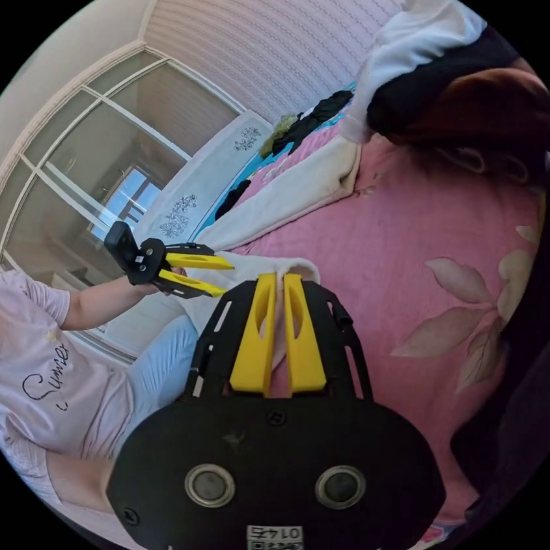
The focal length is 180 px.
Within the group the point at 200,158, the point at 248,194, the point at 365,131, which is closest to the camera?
the point at 365,131

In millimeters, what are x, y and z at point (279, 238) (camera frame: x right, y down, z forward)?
(8, -65, 320)

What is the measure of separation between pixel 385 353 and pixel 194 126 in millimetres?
2296

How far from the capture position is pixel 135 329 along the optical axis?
1327mm

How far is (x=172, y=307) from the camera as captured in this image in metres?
1.49

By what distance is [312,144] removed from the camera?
0.50 meters

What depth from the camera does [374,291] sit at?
14.4 cm

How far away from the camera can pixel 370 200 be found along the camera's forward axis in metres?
0.20

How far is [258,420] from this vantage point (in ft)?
0.14

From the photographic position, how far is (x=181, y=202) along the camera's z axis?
1.32m

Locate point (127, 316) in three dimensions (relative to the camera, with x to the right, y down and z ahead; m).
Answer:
(-1.296, 0.357, 1.285)

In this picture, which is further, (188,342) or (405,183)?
(188,342)

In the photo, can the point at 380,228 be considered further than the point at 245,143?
No

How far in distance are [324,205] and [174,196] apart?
4.813 feet

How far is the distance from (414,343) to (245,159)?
73.08 inches

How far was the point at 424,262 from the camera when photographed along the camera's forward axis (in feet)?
0.39

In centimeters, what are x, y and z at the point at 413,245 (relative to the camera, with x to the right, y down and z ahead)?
(12.3, -2.7, 13.3)

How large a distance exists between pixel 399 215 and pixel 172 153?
192.9cm

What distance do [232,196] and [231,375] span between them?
3.246ft

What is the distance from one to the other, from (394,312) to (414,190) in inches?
5.60

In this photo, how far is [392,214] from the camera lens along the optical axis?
0.17 m

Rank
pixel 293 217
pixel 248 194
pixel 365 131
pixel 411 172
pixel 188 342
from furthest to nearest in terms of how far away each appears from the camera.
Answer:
pixel 248 194 → pixel 188 342 → pixel 293 217 → pixel 411 172 → pixel 365 131
